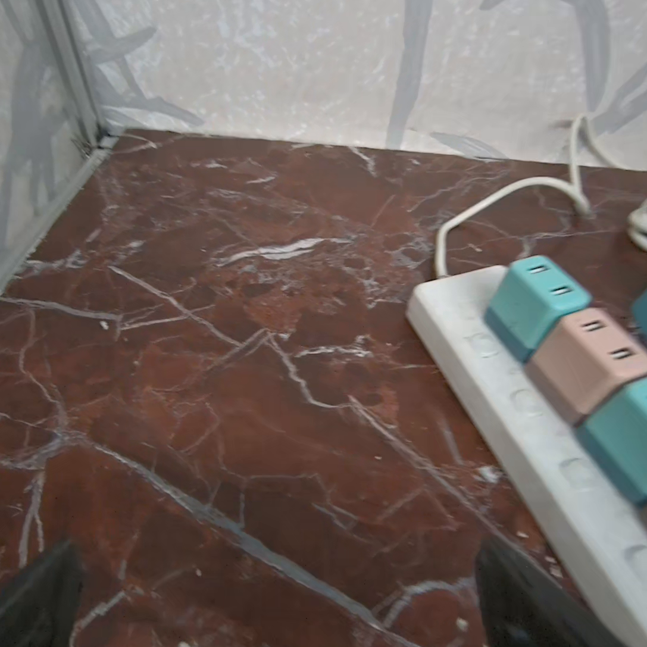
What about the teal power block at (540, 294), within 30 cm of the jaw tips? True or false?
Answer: True
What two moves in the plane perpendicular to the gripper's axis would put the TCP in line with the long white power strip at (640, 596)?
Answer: You'd move 16.0 cm right and 8.7 cm down.
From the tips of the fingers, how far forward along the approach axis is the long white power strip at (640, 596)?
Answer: The long white power strip at (640, 596): 4.5 cm.
